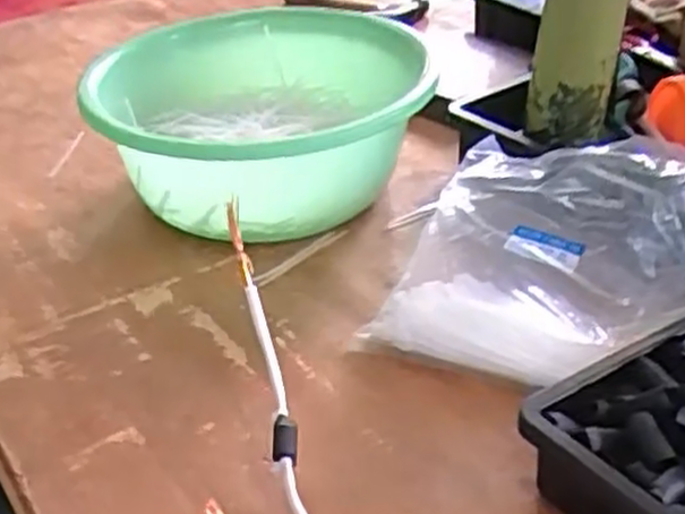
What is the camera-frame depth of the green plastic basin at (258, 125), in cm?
81.2
